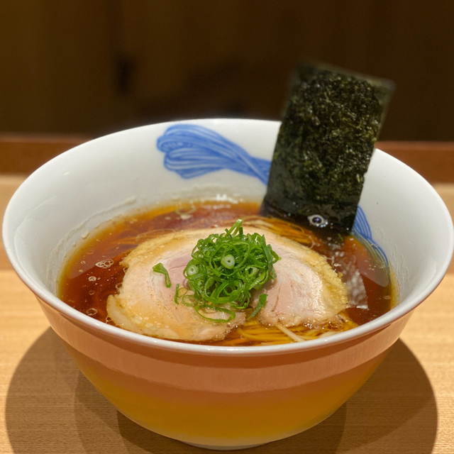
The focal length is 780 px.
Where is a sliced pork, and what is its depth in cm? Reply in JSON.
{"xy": [184, 322], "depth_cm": 32.6}
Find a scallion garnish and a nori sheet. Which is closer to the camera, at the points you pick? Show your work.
Scallion garnish: at (228, 272), depth ≈ 32.3 cm
Nori sheet: at (325, 147), depth ≈ 38.6 cm
Comparison: 32.3 < 38.6
Closer: scallion garnish
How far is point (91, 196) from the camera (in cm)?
36.9
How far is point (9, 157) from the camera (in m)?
0.512
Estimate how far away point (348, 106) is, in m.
0.375
